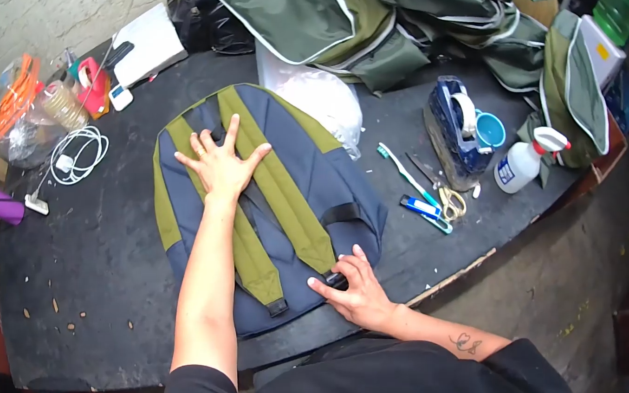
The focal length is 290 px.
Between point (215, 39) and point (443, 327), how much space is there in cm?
84.3

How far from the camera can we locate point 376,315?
41.3 centimetres

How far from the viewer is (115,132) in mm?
618

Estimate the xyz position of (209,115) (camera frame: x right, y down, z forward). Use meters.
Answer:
(-0.197, -0.156, 0.505)

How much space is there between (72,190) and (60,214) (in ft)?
0.25

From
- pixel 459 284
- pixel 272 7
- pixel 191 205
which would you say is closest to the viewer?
pixel 191 205

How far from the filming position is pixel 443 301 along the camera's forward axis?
1.29m

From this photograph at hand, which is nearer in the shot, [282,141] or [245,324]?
[245,324]

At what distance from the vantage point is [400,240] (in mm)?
503

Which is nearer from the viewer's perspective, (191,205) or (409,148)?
(191,205)

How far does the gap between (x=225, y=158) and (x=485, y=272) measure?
1369 millimetres

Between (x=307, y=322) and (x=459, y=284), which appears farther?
(x=459, y=284)

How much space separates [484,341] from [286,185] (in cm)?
41.0

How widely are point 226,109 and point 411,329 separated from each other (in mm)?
500

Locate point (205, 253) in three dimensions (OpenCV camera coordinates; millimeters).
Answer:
(-146, 79, 364)

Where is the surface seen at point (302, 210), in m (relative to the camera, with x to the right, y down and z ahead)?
(-0.020, 0.022, 0.465)

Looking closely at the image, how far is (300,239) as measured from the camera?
1.506 ft

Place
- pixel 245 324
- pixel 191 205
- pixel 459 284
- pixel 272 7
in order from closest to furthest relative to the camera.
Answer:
pixel 245 324, pixel 191 205, pixel 272 7, pixel 459 284

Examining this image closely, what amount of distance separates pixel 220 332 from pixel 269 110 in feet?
1.27

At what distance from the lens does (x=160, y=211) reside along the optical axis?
0.46 m

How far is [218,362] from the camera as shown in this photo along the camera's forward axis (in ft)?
0.86

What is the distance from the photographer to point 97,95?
613mm

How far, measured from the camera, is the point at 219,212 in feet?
1.35
